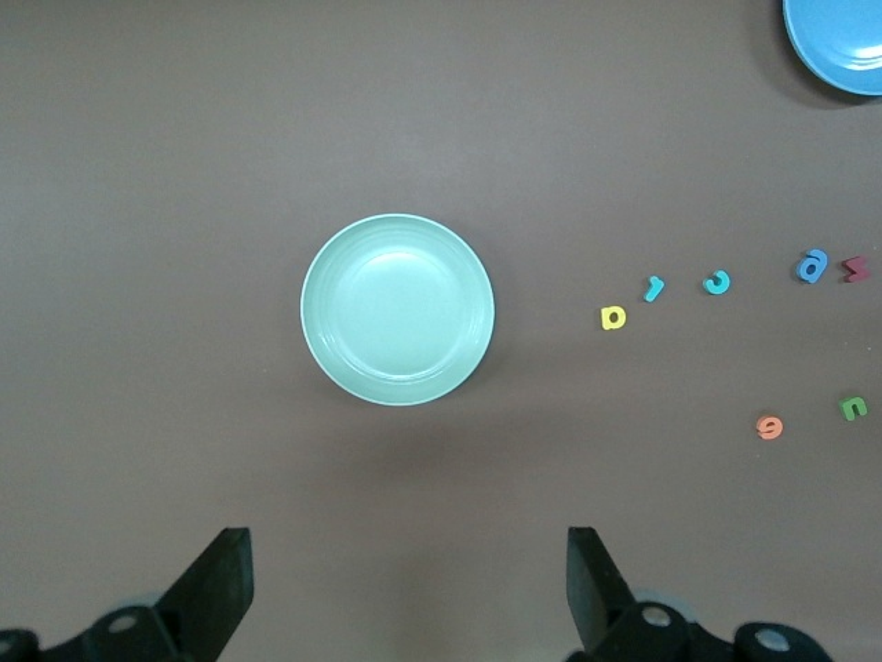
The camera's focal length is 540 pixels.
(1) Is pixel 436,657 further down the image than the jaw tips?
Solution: Yes
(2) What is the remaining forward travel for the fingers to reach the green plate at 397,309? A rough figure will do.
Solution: Roughly 41cm
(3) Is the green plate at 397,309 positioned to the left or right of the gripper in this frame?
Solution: Left
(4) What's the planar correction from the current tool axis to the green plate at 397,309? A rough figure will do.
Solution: 4cm to the left, 6cm up
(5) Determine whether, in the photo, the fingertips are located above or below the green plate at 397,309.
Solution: Below
